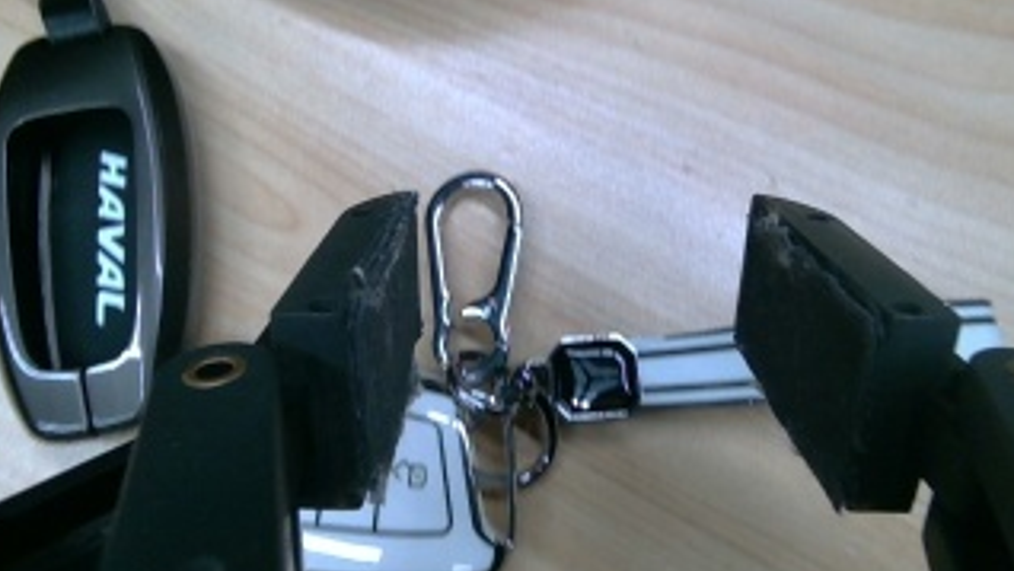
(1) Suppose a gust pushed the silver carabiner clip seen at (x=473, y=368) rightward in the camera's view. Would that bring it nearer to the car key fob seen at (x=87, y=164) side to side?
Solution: No.
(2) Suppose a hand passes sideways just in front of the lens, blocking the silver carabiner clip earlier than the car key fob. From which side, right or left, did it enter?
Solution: Right.
